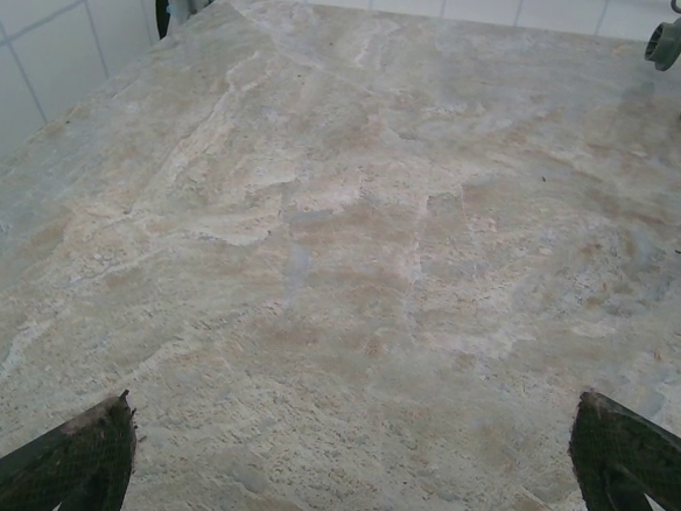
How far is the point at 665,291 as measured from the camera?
191 mm

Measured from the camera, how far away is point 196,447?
0.140 meters

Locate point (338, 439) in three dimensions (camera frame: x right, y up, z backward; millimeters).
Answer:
(0, -58, -142)

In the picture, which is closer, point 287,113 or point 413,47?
point 287,113

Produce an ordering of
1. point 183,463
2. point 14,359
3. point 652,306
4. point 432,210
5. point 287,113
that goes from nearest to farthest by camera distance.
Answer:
point 183,463, point 14,359, point 652,306, point 432,210, point 287,113

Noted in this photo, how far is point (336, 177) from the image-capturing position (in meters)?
0.243

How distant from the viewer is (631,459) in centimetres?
7.4

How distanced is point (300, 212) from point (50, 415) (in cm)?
12.8

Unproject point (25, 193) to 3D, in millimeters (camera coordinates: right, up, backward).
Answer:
(-156, 31, -227)

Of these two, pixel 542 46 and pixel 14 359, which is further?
pixel 542 46

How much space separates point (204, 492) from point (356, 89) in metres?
0.269

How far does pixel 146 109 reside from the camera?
0.291 metres

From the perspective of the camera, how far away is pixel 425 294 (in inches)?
7.34

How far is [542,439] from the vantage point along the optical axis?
0.143m

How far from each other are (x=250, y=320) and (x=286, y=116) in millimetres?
161

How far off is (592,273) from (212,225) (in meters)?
0.172

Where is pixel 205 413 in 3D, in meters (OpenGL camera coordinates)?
(-0.044, -0.051, -0.148)

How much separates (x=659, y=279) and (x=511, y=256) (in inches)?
2.54

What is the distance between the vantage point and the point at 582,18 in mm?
447

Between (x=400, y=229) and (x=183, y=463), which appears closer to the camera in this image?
(x=183, y=463)

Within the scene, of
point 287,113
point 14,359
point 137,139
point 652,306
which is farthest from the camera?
point 287,113

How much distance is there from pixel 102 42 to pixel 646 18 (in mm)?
502

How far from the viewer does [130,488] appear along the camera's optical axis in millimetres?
131
